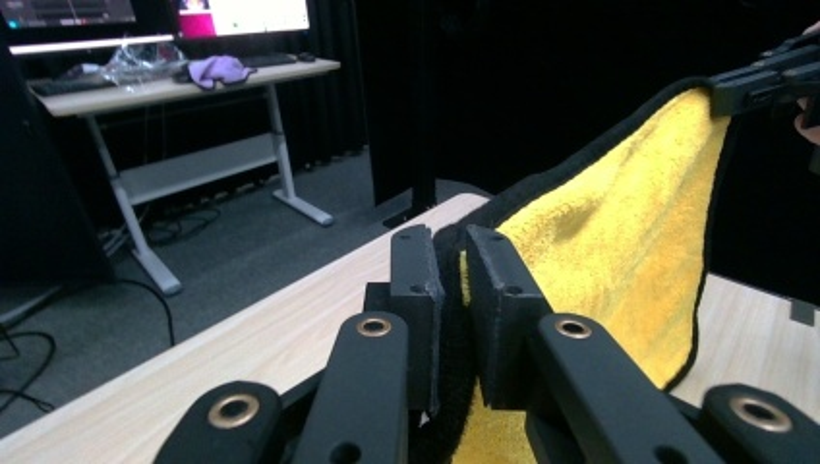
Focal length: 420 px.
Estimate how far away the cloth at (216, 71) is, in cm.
169.5
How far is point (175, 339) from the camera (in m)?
1.489
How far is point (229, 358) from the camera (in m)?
0.461
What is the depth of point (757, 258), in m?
0.727
